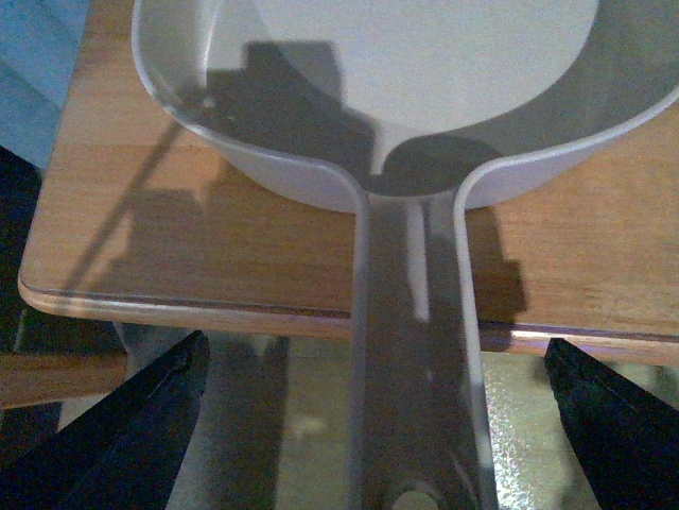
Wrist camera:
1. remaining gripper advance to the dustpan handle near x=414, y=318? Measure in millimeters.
roughly 14 millimeters
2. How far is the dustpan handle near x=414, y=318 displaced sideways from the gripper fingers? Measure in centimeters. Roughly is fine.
right 1 centimeter
